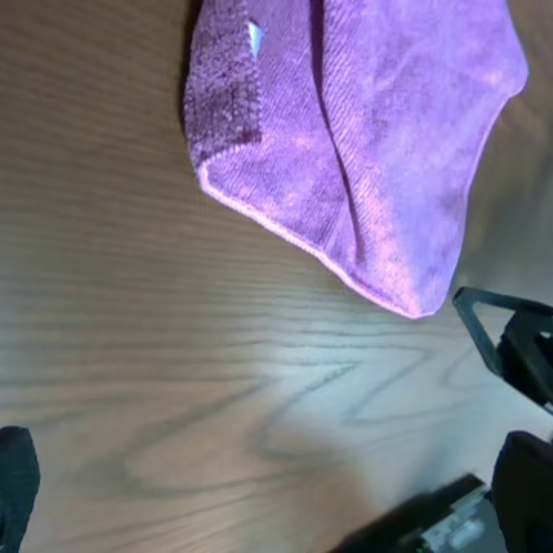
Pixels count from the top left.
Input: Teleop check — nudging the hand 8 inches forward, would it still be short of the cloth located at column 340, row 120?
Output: no
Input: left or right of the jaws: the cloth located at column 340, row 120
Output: Right.
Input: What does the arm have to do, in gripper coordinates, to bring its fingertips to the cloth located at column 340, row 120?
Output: Right by 1.4 inches / up by 1.5 inches / forward by 5.9 inches.
